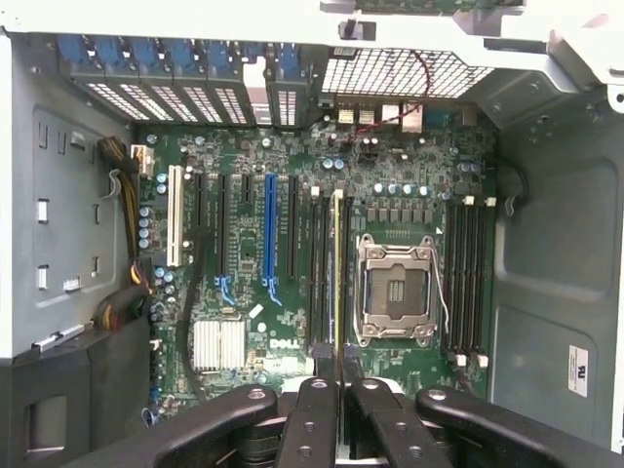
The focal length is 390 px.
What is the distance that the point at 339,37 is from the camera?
0.19 meters

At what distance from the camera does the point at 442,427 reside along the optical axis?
0.315 feet

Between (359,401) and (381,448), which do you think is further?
(359,401)

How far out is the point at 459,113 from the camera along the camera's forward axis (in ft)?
1.10

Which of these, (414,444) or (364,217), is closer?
(414,444)

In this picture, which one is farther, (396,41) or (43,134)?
(43,134)

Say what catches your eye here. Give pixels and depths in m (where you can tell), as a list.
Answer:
- ram (338, 264)
- CPU socket (395, 291): 0.349 m

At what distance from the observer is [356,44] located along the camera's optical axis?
19.4cm

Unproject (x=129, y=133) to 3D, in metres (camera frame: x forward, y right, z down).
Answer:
(0.326, -0.156, -0.091)

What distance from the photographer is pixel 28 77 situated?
0.664 feet

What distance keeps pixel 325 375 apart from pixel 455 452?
43 mm

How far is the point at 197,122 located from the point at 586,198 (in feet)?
0.98

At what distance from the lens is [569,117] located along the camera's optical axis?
0.25 meters

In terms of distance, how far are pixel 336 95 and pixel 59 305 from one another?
247 millimetres

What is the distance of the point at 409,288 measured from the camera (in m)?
0.35

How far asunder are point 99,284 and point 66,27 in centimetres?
17.5

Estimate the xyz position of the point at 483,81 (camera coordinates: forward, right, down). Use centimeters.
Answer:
(27.0, 12.2, -11.2)

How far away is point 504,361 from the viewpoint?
1.108 feet
